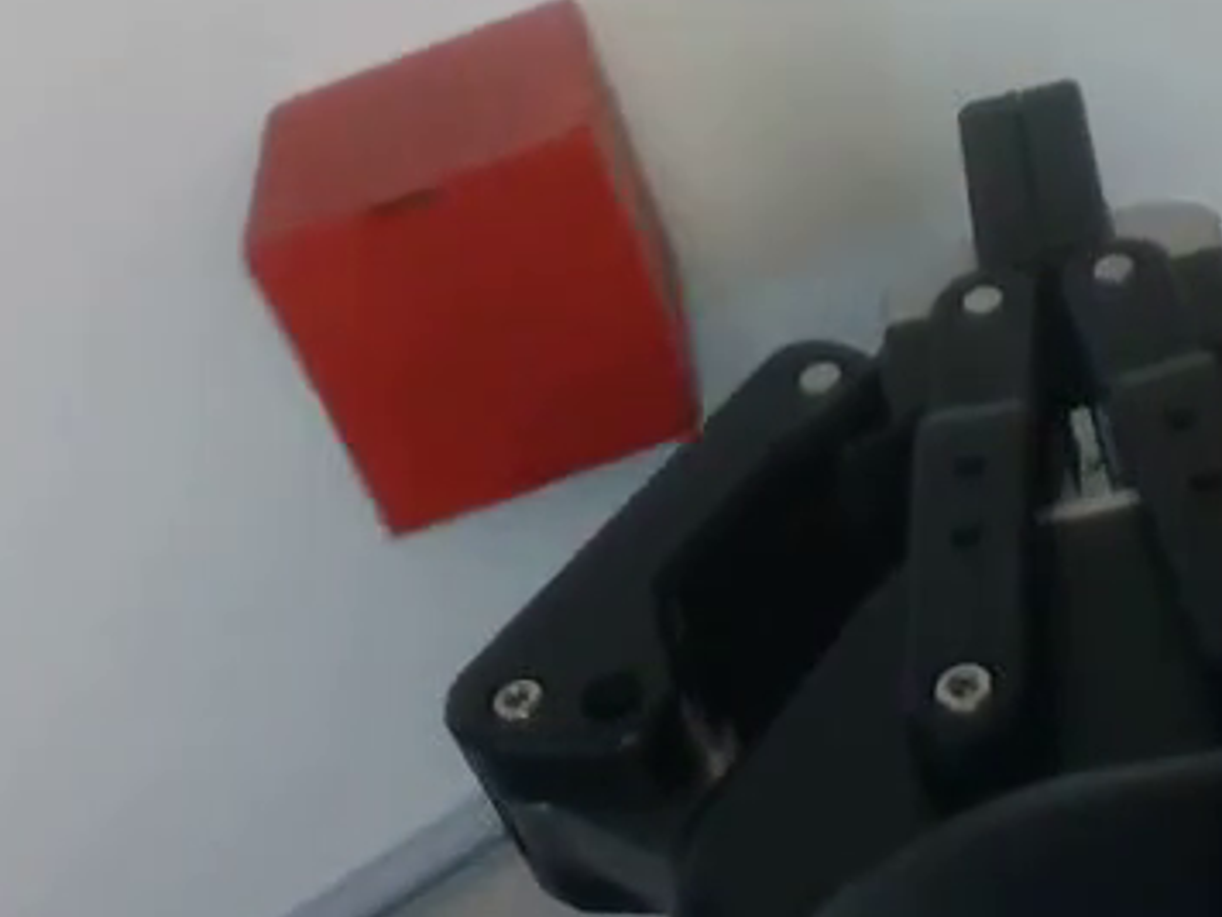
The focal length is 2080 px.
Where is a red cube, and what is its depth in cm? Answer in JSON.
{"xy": [461, 262], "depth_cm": 27.5}
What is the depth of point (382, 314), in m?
0.277
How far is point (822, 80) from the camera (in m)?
0.320
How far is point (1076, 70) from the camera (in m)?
0.325
